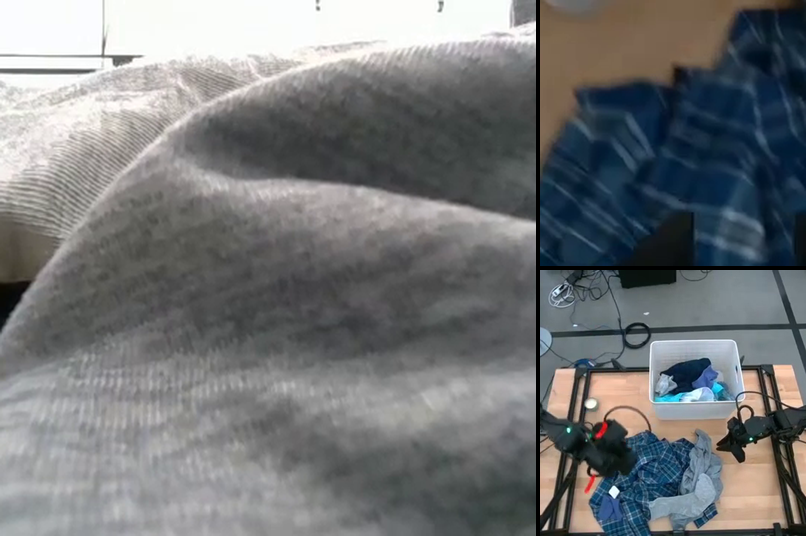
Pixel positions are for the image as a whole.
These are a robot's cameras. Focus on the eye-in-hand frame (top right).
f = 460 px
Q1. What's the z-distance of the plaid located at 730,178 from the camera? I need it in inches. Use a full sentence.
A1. The depth of the plaid located at 730,178 is 11.0 in.

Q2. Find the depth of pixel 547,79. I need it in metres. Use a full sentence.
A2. Pixel 547,79 is at a depth of 0.383 m.

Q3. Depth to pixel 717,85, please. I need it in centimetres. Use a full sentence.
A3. Seen from the camera, pixel 717,85 lies at a depth of 32.1 cm.

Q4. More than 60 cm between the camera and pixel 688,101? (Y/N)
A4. N

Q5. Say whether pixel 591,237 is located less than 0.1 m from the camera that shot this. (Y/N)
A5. N

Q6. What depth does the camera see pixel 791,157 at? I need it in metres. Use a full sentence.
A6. Along the camera's viewing axis, pixel 791,157 is 0.318 m out.

